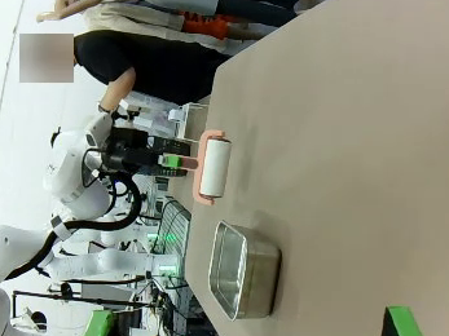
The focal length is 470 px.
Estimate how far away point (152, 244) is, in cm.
299.0
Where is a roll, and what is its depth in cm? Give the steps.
Position in the image: (216, 155)
Edge pixels: (210, 195), (219, 140)
Span in pixels = sqrt((219 - 210)**2 + (195 - 140)**2) = 56 px
Physical span ~ 10.0 cm
Distance = focal length * physical span / span in pixels = 470 * 10.0 / 56 = 83.9 cm
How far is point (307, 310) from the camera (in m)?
0.565
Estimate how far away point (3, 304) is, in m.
0.972
